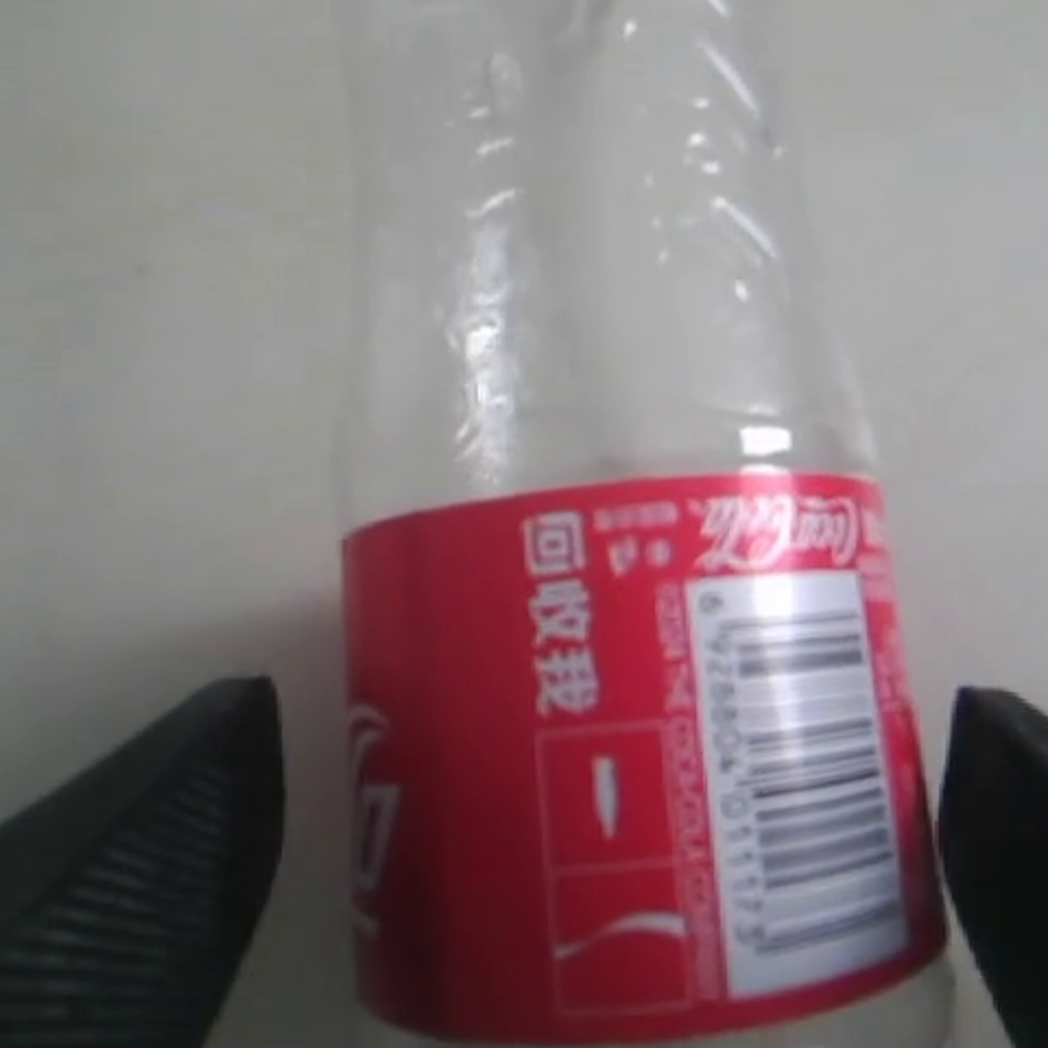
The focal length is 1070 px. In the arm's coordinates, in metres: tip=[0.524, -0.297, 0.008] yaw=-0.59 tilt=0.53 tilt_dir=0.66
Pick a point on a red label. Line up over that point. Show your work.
Red label: at (623, 745)
Spot straight below the gripper: (631, 762)
Error right in the picture: about -0.007 m
Error up in the picture: about 0.005 m
Picture right, in the arm's axes = (cos(yaw), sin(yaw)) = (cos(-0.59), sin(-0.59)) = (0.831, -0.556)
Picture up, in the arm's axes = (-sin(yaw), cos(yaw)) = (0.556, 0.831)
Move = error right * picture right + error up * picture up = -0.007 * (0.831, -0.556) + 0.005 * (0.556, 0.831) = (-0.003, 0.008) m
Goal = tip + move = (0.524, -0.297) + (-0.003, 0.008) = (0.521, -0.289) m
Length of the move = sqrt((-0.003)^2 + 0.008^2) = 0.009 m
Already lined up (within 0.02 m)? 0.009 < 0.02, so yes
